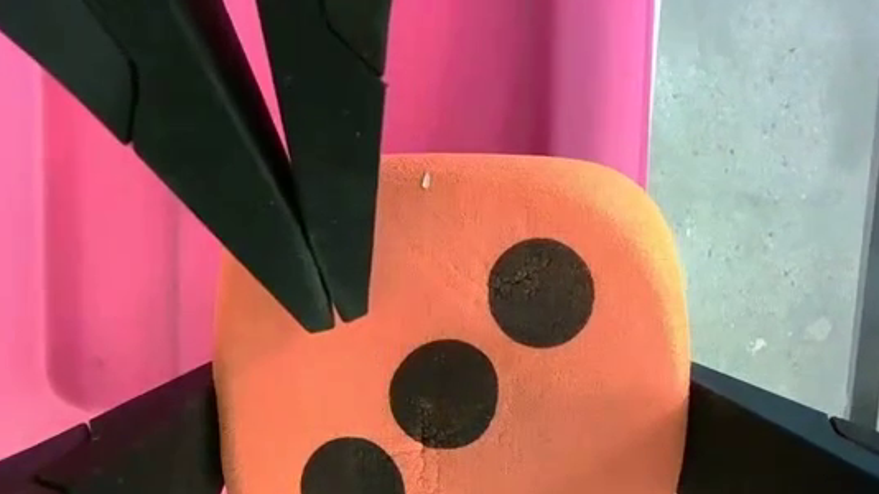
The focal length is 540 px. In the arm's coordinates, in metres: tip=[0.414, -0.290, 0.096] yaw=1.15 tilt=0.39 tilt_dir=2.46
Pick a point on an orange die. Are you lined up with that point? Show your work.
Orange die: at (446, 379)
Going straight down, the gripper lands at: (457, 386)
Error right in the picture ≈ -0.007 m
Error up in the picture ≈ 0.005 m
Picture right, in the arm's axes = (cos(yaw), sin(yaw)) = (cos(1.15), sin(1.15)) = (0.408, 0.913)
Picture up, in the arm's axes = (-sin(yaw), cos(yaw)) = (-0.913, 0.408)
Move = error right × picture right + error up × picture up = -0.007 × (0.408, 0.913) + 0.005 × (-0.913, 0.408) = (-0.007, -0.004) m
New position = tip + move = (0.414, -0.290) + (-0.007, -0.004) = (0.407, -0.294) m
Length of the move = √((-0.007)² + (-0.004)²) = 0.008 m
Lined up (within 0.02 m)? 0.008 < 0.02, so yes
